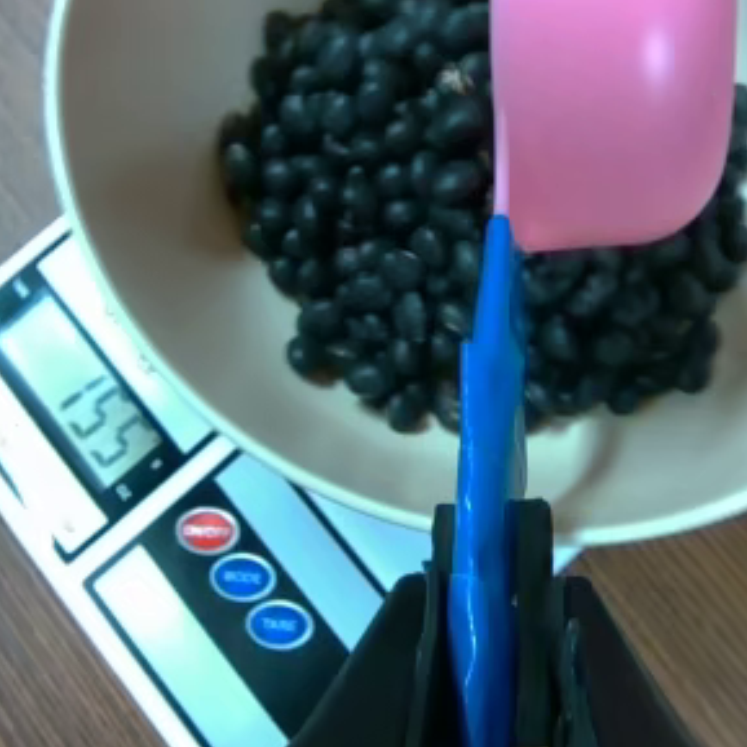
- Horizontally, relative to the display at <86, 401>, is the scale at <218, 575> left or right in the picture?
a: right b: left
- a
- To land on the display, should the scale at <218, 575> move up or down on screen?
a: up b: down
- a
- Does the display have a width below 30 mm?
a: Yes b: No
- a
